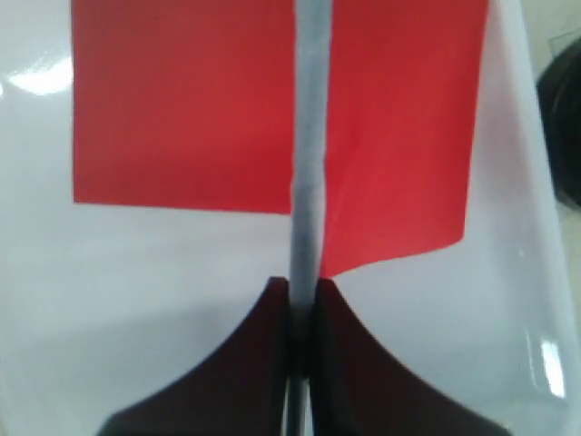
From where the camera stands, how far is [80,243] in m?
0.157

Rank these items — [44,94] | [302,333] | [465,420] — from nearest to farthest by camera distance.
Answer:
1. [465,420]
2. [302,333]
3. [44,94]

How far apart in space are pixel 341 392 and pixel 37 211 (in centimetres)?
13.1

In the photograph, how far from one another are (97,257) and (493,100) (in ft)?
0.486

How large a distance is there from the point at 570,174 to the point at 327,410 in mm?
134

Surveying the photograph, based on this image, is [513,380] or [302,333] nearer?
[302,333]

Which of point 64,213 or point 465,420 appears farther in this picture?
point 64,213

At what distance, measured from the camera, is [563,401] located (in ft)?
0.580

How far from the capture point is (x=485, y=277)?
168mm

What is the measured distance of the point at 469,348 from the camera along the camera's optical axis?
0.174 meters

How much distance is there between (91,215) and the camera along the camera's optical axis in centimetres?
15.6

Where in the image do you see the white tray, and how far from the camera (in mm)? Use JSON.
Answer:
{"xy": [137, 300], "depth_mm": 162}

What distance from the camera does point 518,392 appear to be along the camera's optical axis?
17.7 centimetres

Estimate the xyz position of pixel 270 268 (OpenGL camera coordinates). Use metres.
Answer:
(-0.007, -0.025, -0.163)

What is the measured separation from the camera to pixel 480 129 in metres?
0.157

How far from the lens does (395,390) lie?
0.068 m

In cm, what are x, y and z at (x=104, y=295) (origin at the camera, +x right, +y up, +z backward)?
(-6.6, -3.4, -16.1)

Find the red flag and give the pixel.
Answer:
(181, 101)

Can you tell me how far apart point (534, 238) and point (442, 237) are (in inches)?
1.34
